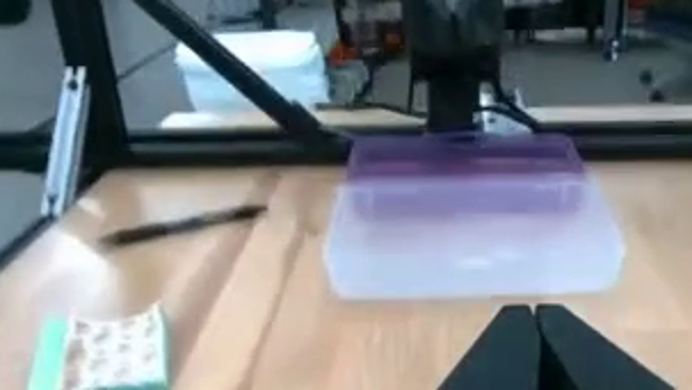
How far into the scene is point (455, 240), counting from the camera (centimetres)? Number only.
58.5

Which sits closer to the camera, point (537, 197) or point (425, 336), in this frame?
point (425, 336)

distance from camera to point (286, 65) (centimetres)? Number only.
231.9

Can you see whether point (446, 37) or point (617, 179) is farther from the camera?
point (617, 179)

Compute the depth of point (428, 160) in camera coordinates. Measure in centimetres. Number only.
66.9

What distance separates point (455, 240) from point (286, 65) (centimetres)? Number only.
180.6

